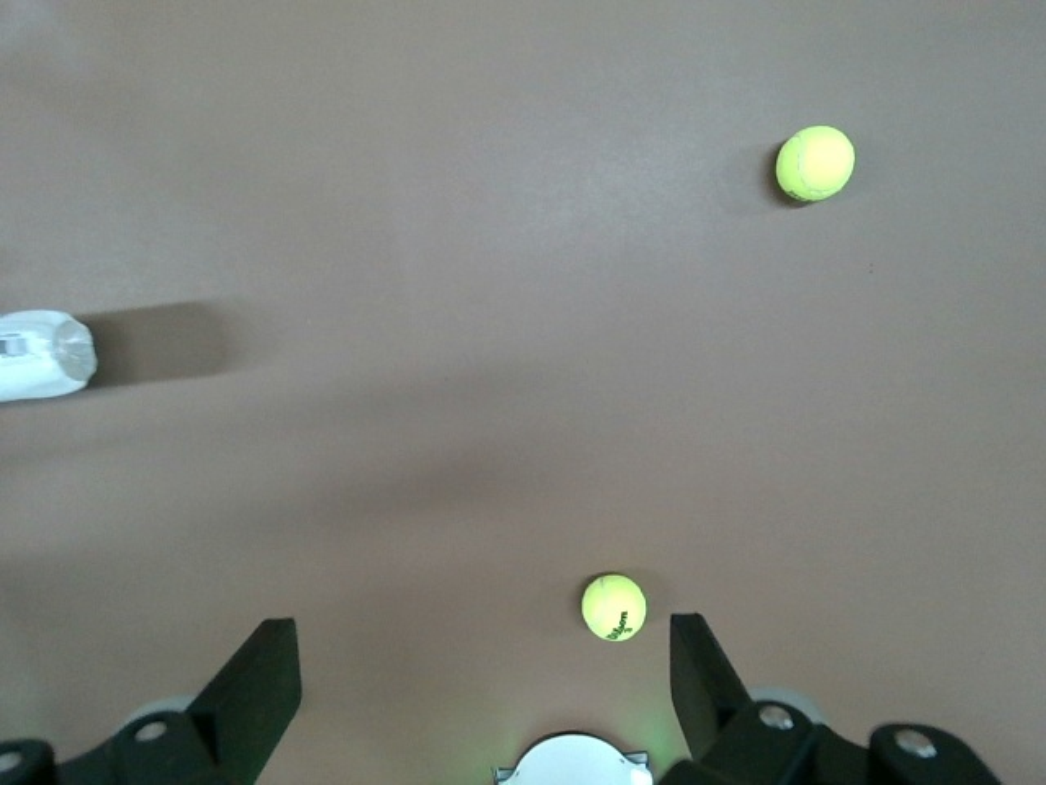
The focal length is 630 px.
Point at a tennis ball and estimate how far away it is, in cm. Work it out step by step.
Pixel: (814, 159)
Edge pixels: (777, 163), (853, 163)
Size in pixels = 853 − 777 = 76 px
True size ≈ 6.5 cm
Distance = focal length × true size / size in pixels = 630 × 6.5 / 76 = 53.9 cm
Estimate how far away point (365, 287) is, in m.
0.642
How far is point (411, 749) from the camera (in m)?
0.755
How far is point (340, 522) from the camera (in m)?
0.696
